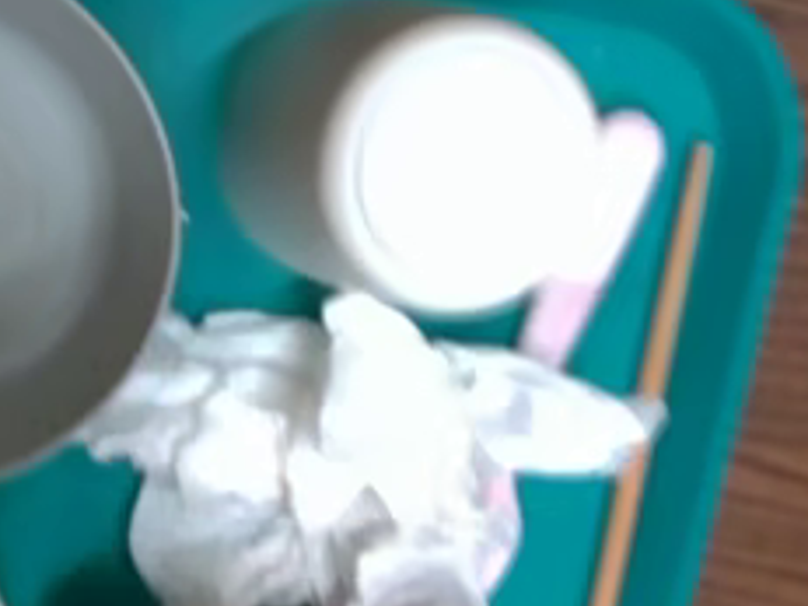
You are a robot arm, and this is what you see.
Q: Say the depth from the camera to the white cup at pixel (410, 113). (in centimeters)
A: 21 centimeters
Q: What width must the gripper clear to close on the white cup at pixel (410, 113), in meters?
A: 0.05 meters
